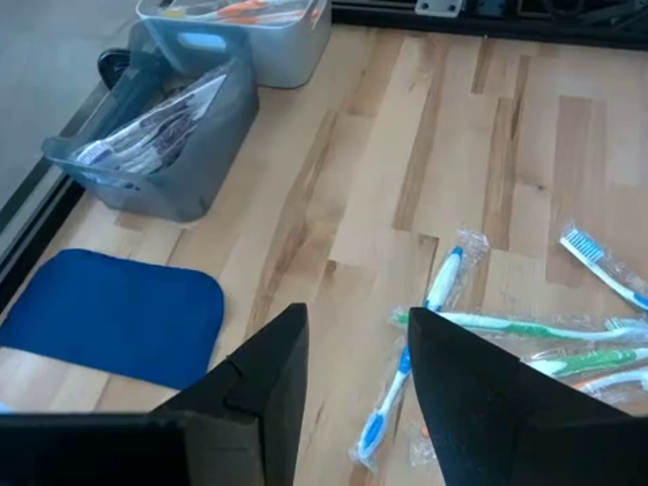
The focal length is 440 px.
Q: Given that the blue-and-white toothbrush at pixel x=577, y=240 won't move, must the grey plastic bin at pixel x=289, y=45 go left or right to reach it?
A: Right
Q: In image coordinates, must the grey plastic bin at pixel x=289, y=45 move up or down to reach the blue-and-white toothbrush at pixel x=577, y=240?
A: Down
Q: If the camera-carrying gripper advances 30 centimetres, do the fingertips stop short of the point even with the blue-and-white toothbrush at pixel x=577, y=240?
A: No
